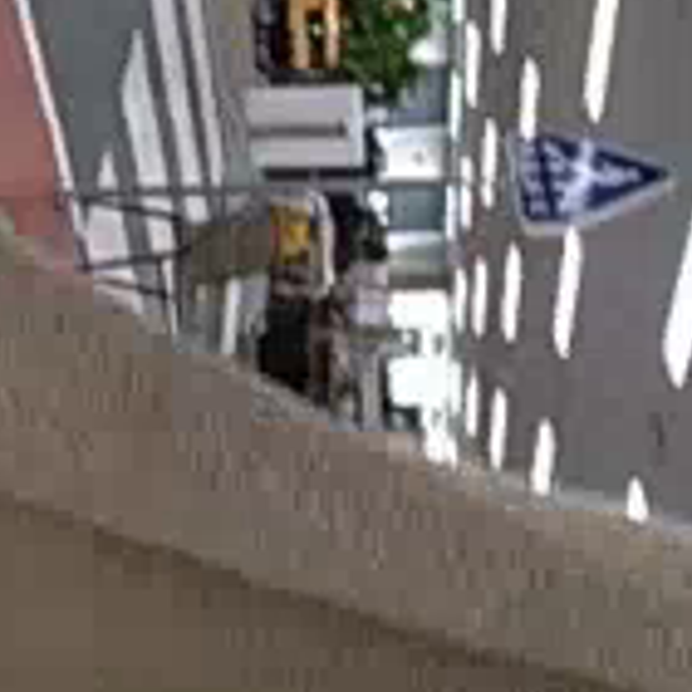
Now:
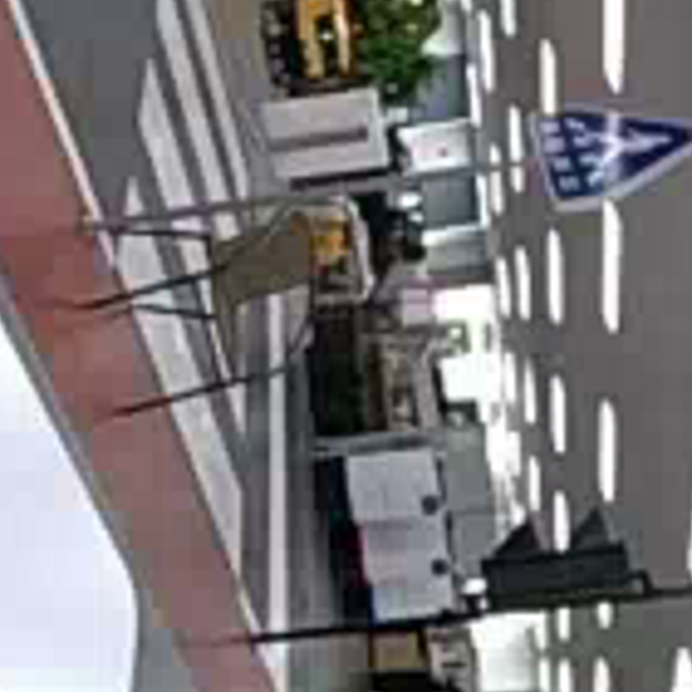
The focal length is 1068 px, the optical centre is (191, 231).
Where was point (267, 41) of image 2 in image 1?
[257, 27]
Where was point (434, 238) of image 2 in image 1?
[397, 242]
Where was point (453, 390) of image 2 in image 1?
[399, 393]
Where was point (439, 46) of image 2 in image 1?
[426, 53]
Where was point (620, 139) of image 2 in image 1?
[592, 169]
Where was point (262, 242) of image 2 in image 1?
[230, 229]
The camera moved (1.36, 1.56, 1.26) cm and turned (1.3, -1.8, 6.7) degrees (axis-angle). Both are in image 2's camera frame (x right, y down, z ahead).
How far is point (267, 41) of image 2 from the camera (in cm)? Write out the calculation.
Same point in image 1: (257, 27)
Lens distortion: small
Without the rotation = (257, 27) rotated by (-1.3, 1.8, -6.7) degrees = (268, 43)
Shift in y = 43 - 41 = 2 px, too small to triangulate
Estimated depth: about 848.1 cm
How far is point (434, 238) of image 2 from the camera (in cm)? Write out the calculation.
Same point in image 1: (397, 242)
Lens distortion: small
Without the rotation = (397, 242) rotated by (-1.3, 1.8, -6.7) degrees = (433, 240)
Shift in y = 240 - 238 = 2 px, too small to triangulate
Estimated depth: about 863.5 cm
